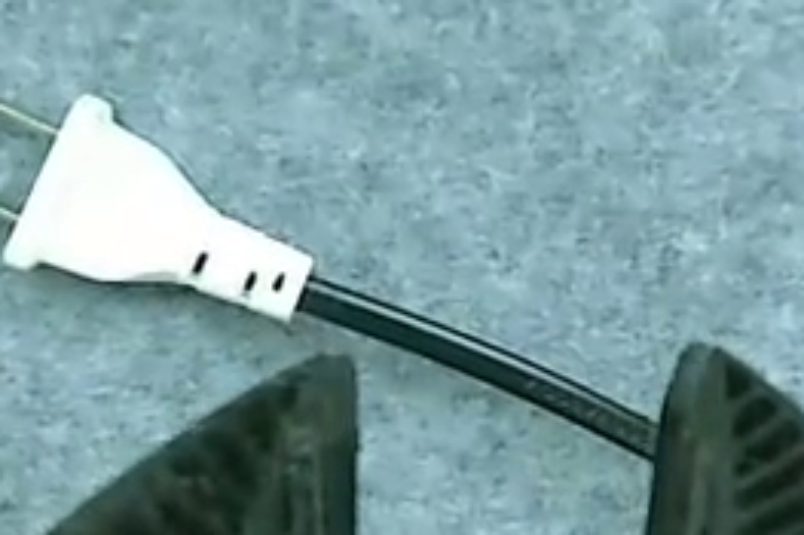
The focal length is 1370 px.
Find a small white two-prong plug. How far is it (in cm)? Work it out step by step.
Location: (114, 215)
Opposite edges: (104, 282), (134, 132)
Span in pixels = √((134 − 104)² + (282 − 132)²) = 153 px
Actual span ≈ 2.0 cm
Depth = focal length × actual span / span in pixels = 1370 × 2.0 / 153 = 17.9 cm
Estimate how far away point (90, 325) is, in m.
0.197
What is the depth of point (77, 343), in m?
0.197
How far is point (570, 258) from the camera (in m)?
0.204
